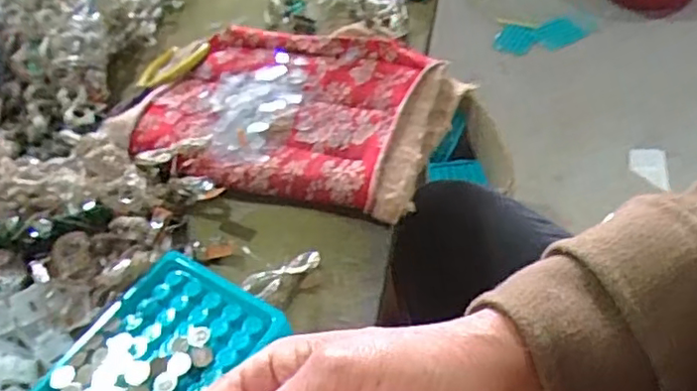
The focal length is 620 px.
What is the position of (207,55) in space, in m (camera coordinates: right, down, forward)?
(-0.120, -0.119, 0.527)

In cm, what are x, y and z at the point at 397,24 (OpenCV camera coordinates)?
(4.2, -14.8, 53.7)

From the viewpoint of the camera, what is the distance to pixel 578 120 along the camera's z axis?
56.96 inches

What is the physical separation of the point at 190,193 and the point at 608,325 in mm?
279

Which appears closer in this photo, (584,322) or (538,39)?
(584,322)

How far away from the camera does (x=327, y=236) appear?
408mm

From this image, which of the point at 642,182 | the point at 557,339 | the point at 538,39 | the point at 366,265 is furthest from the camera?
the point at 538,39

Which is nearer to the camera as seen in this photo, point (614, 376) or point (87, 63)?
point (614, 376)

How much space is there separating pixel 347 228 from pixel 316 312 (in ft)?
0.210

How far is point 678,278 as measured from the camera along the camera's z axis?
244mm

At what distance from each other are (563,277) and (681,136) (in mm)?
1391

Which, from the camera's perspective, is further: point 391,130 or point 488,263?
point 488,263

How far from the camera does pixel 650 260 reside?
0.816 ft

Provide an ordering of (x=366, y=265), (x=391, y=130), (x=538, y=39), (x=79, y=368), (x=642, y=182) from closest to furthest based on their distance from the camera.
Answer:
(x=79, y=368) → (x=366, y=265) → (x=391, y=130) → (x=642, y=182) → (x=538, y=39)

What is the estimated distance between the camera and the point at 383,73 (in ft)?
1.562

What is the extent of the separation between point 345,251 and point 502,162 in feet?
2.401

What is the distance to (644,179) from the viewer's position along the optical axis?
1.291 meters

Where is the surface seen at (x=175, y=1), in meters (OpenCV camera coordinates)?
(-0.168, -0.188, 0.602)

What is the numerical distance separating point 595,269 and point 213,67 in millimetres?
365

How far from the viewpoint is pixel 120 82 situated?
1.723 feet

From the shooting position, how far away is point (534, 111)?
1455 millimetres

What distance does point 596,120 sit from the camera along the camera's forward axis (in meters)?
1.443

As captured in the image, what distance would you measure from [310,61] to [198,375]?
27.0 centimetres
